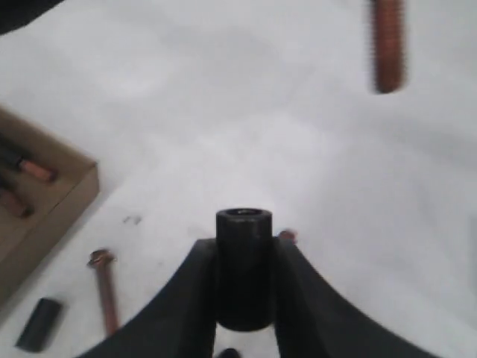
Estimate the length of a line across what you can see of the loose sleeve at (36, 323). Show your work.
Real size ≈ 2.1 cm
Endpoints: (28, 319), (52, 332)
Size in the image = √((52 - 28)² + (332 - 319)²) = 27 px
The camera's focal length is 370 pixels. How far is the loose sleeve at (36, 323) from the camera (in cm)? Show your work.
Depth = focal length × real size / size in the image = 370 × 2.1 / 27 = 28.8 cm
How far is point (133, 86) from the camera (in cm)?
51.4
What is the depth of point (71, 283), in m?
0.325
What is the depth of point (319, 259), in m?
0.417
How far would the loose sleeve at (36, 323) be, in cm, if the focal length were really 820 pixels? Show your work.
Depth = focal length × real size / size in the image = 820 × 2.1 / 27 = 63.8 cm
